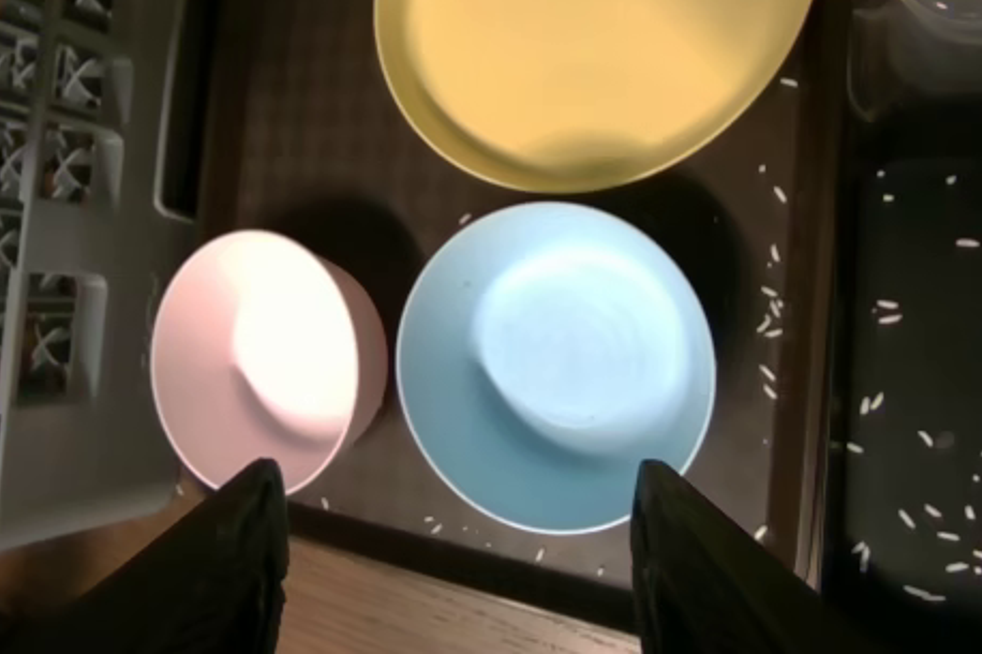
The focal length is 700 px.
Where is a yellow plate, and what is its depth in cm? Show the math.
Location: (592, 3)
Edges: (378, 37), (794, 37)
Size in the image = 794 - 378 = 416 px
Real size: about 17.5 cm
Distance from the camera = focal length * real size / size in the image = 700 * 17.5 / 416 = 29.4 cm
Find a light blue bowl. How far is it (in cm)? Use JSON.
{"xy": [554, 354], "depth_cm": 29.5}
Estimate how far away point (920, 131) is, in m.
0.244
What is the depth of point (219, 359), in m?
0.361
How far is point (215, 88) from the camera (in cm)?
38.0
